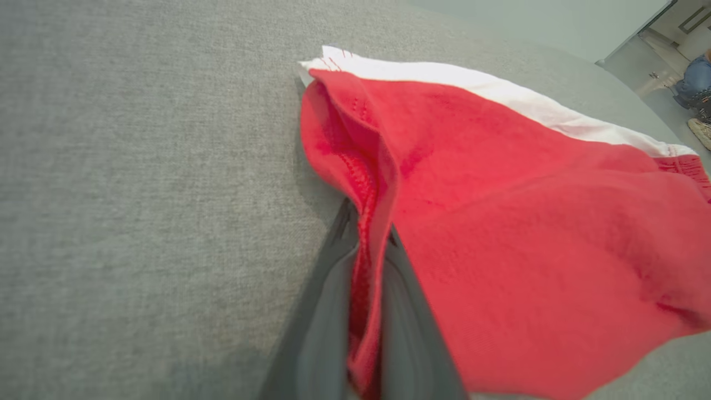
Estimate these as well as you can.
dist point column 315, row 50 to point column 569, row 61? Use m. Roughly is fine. Approx. 0.38 m
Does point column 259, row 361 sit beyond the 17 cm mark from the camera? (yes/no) No
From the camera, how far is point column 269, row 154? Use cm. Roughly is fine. Approx. 12 cm
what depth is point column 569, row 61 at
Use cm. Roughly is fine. Approx. 36 cm
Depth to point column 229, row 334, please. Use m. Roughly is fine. Approx. 0.08 m
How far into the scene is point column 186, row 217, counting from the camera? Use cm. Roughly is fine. Approx. 9 cm
